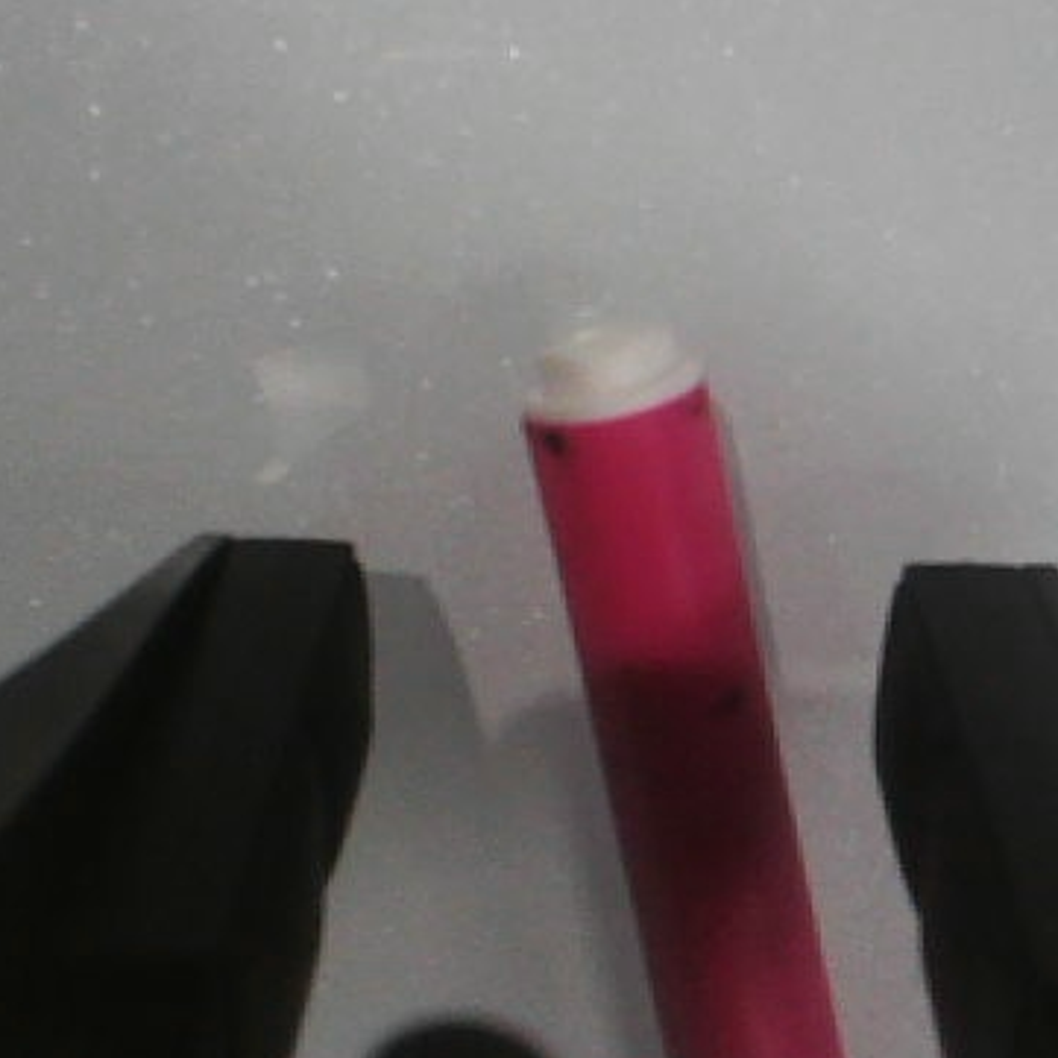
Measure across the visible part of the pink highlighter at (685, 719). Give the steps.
True size ≈ 1.4 cm
Edges: (598, 739), (770, 700)
Size in the image = √((770 - 598)² + (739 - 700)²) = 176 px
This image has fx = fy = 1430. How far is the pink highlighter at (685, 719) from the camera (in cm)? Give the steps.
Distance from the camera = focal length · true size / size in the image = 1430 · 1.4 / 176 = 11.4 cm
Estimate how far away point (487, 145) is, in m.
0.12
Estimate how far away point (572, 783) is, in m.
0.13
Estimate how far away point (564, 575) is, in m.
0.12
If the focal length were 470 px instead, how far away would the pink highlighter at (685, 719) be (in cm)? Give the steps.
Distance from the camera = focal length · true size / size in the image = 470 · 1.4 / 176 = 3.7 cm
